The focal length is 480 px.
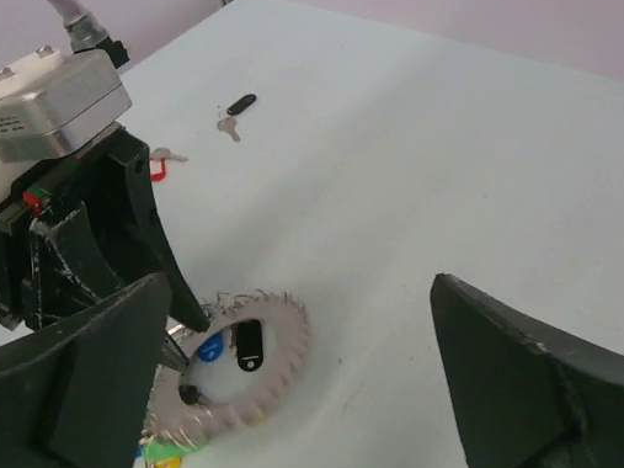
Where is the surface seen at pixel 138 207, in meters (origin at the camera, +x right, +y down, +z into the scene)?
(-0.091, -0.014, 0.251)

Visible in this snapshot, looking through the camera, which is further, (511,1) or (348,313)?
(511,1)

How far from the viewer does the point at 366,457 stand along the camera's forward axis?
34.4 cm

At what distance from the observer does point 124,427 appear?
11.4 cm

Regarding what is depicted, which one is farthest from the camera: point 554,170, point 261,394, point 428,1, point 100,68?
point 428,1

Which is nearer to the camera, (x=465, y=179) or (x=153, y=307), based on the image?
(x=153, y=307)

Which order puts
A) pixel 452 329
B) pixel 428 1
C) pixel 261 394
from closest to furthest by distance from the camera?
pixel 452 329
pixel 261 394
pixel 428 1

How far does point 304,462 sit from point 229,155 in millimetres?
362

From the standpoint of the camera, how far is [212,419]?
36.0 cm

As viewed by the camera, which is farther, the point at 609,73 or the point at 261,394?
the point at 609,73

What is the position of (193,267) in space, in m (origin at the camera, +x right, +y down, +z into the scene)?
(-0.118, 0.034, 0.480)

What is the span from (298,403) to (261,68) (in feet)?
1.61

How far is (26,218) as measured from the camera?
0.693 ft

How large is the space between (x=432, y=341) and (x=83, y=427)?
334mm

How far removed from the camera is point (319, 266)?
17.96 inches

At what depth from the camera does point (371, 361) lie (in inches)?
15.29

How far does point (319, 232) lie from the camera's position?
19.01 inches

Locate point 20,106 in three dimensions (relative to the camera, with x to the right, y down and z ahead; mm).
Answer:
(-106, -46, 171)

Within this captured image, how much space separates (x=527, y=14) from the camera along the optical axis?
22.14 inches

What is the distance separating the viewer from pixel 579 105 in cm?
53.2

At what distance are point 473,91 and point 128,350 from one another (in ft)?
1.82

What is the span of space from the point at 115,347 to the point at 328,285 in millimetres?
340

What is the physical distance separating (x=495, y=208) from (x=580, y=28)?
0.25m
